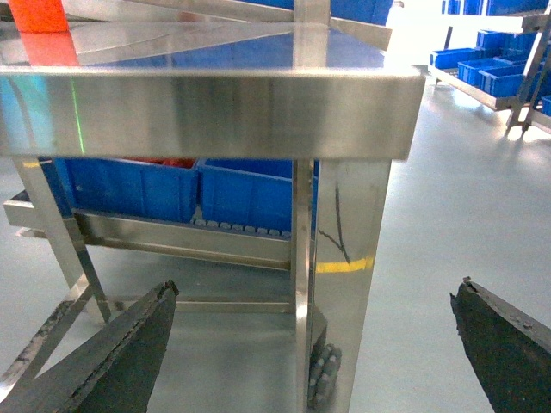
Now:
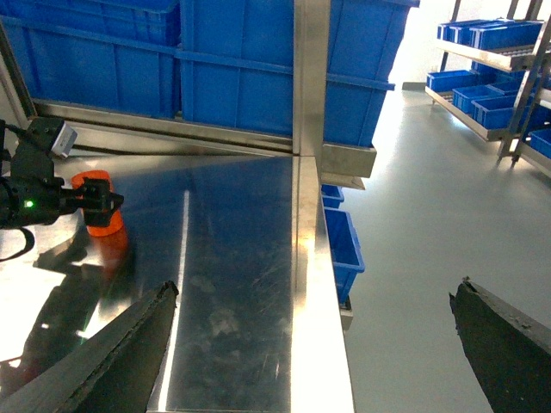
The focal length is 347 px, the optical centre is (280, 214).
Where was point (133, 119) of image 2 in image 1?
out of view
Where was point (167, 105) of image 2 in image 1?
out of view
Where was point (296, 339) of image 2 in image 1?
[304, 49]
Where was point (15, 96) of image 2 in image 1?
out of view
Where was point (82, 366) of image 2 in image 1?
on the gripper
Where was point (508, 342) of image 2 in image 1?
on the gripper
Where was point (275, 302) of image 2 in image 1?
[271, 41]
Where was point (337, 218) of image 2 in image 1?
hidden
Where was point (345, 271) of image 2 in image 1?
hidden
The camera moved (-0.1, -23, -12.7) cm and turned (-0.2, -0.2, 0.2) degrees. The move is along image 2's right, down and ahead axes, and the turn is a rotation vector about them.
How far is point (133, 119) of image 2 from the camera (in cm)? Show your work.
Same point in image 1: out of view, so can't triangulate
Estimated depth: about 77.6 cm
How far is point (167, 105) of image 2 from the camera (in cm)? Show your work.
Same point in image 1: out of view, so can't triangulate
Estimated depth: about 85.0 cm
